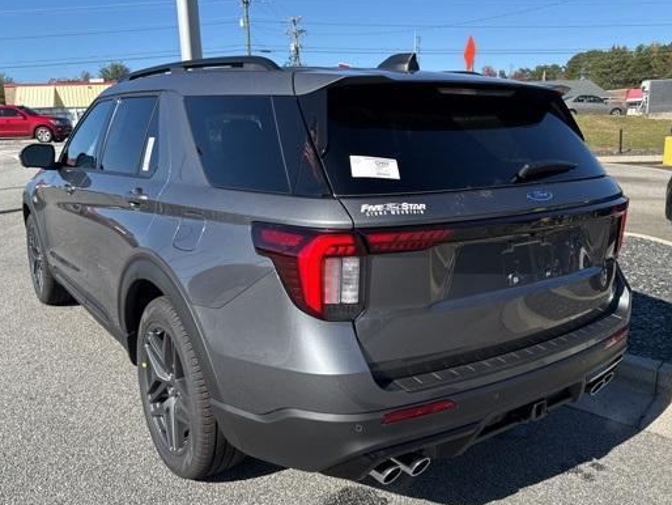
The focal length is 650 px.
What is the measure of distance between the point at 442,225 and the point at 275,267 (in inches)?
23.7

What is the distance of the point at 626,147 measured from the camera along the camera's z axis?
27839 millimetres

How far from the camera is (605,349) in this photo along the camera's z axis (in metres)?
2.86

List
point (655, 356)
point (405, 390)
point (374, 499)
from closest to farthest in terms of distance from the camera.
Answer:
point (405, 390) < point (374, 499) < point (655, 356)

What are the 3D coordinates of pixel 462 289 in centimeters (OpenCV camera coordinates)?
(46, 14, 235)

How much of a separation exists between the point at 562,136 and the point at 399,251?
129cm

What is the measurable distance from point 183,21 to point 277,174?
8.10 metres

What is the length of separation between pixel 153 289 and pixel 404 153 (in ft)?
4.82

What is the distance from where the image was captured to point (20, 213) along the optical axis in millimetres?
11220

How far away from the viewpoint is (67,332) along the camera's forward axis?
501 centimetres

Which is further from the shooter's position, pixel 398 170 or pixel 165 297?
pixel 165 297

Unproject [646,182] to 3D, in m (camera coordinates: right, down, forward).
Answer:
(7.22, -1.62, 15.03)

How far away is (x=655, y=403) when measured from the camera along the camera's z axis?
3761mm

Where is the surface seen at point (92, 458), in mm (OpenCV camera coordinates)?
(-1209, 1021, 3184)

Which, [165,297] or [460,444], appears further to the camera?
[165,297]

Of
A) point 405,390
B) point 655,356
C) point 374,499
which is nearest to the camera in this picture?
point 405,390

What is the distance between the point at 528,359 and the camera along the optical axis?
2.51m

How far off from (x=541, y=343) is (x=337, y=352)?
3.16 ft

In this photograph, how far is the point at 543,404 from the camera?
2.61 metres

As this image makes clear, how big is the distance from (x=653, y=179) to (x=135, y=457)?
50.6 feet

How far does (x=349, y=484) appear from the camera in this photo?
2986 mm

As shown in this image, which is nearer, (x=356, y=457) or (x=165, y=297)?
(x=356, y=457)

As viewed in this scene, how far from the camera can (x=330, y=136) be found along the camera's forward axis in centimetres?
231
